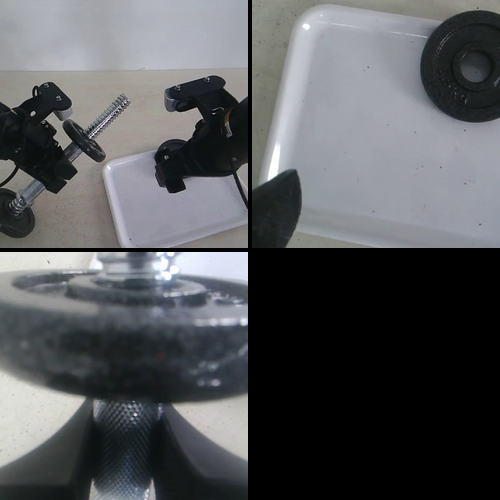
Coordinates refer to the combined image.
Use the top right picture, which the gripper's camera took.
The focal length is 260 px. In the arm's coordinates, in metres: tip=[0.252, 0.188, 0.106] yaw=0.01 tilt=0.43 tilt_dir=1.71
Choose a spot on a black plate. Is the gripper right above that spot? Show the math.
Black plate: pixel (477, 65)
Where the gripper would land: (418, 164)
Error right in the image ≈ 0.047 m
Error up in the image ≈ 0.084 m
Image right, in the arm's axes = (cos(yaw), sin(yaw)) = (cos(0.01), sin(0.01)) = (1.000, 0.010)
Image up, in the arm's axes = (-sin(yaw), cos(yaw)) = (-0.010, 1.000)
Move = error right * image right + error up * image up = 0.047 * (1.000, 0.010) + 0.084 * (-0.010, 1.000) = (0.046, 0.084) m
New position = tip + move = (0.252, 0.188) + (0.046, 0.084) = (0.298, 0.272) m
Distance to move = sqrt(0.046^2 + 0.084^2) = 0.096 m
Lined up (within 0.02 m)? 0.096 >= 0.02, so no
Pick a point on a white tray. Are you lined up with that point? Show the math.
White tray: pixel (379, 134)
Where the gripper would land: (418, 164)
Error right in the image ≈ -0.036 m
Error up in the image ≈ 0.024 m
Image right, in the arm's axes = (cos(yaw), sin(yaw)) = (cos(0.01), sin(0.01)) = (1.000, 0.010)
Image up, in the arm's axes = (-sin(yaw), cos(yaw)) = (-0.010, 1.000)
Move = error right * image right + error up * image up = -0.036 * (1.000, 0.010) + 0.024 * (-0.010, 1.000) = (-0.036, 0.024) m
New position = tip + move = (0.252, 0.188) + (-0.036, 0.024) = (0.216, 0.212) m
Distance to move = sqrt((-0.036)^2 + 0.024^2) = 0.043 m
Lined up (within 0.02 m)? 0.043 >= 0.02, so no
